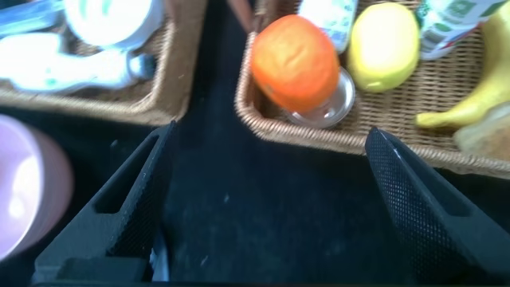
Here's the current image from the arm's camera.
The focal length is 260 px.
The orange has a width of 7.2 centimeters.
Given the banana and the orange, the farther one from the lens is the banana.
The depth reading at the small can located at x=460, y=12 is 18.9 centimeters.
